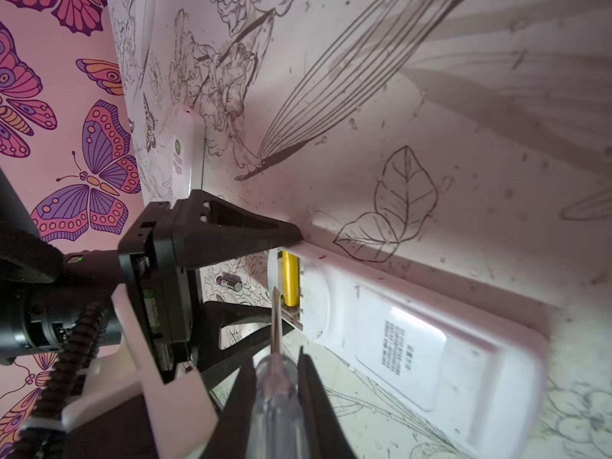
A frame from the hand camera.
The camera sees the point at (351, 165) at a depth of 0.144 metres.
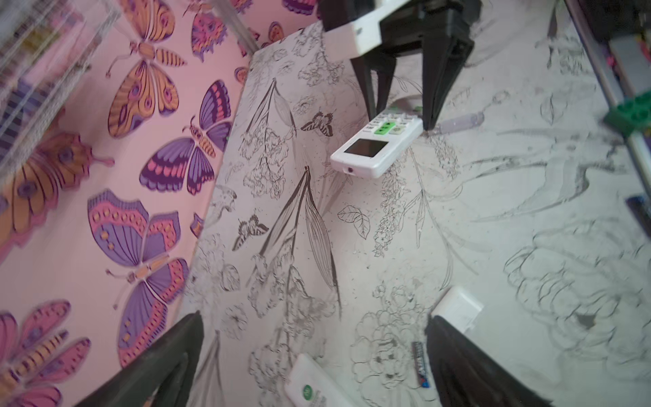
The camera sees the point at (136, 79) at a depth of 0.501 metres.
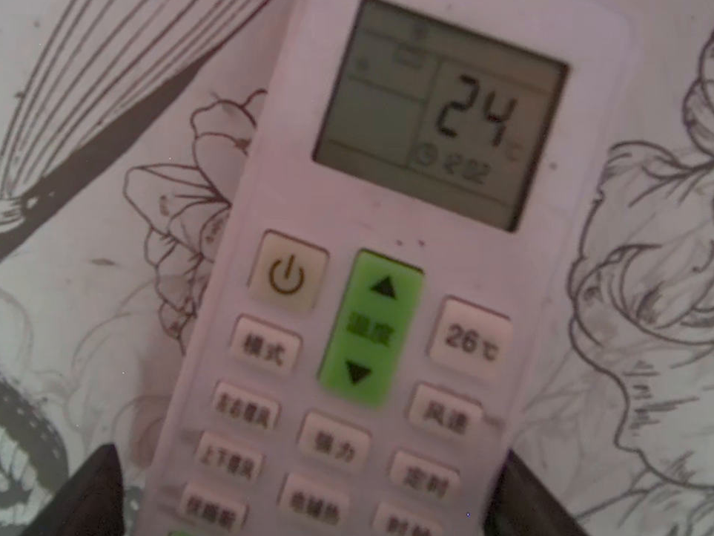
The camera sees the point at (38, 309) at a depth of 0.098 metres.
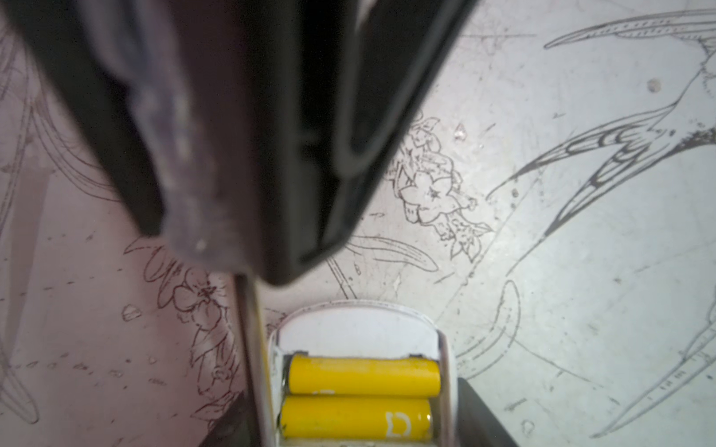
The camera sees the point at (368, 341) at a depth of 0.083 metres.
